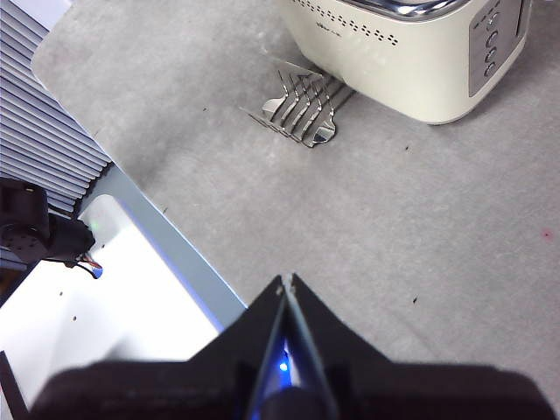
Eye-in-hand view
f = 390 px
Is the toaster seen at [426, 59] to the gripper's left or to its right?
right
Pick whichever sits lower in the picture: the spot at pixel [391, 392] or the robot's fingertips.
the spot at pixel [391, 392]
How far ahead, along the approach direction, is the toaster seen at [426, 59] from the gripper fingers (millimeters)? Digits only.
237
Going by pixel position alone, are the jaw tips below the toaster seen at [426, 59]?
yes
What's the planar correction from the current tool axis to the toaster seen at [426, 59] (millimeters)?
112 to the right, then 69 up
